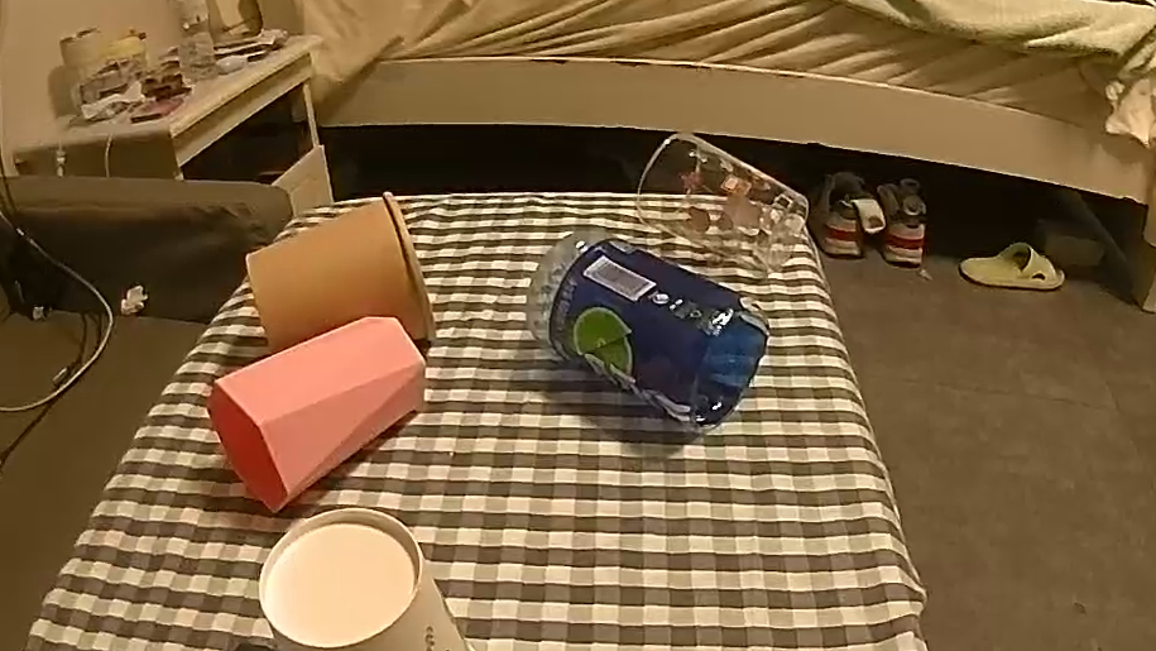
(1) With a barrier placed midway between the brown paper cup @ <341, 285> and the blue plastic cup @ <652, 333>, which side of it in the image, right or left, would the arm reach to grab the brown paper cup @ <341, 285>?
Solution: Left
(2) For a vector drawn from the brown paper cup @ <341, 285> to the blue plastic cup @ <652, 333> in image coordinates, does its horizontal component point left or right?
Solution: Right
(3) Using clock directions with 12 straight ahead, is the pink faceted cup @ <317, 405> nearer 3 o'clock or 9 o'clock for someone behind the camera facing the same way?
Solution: 9 o'clock
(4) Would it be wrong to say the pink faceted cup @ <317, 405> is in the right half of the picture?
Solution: Yes
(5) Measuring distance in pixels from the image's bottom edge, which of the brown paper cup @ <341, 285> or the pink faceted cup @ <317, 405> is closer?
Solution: The pink faceted cup
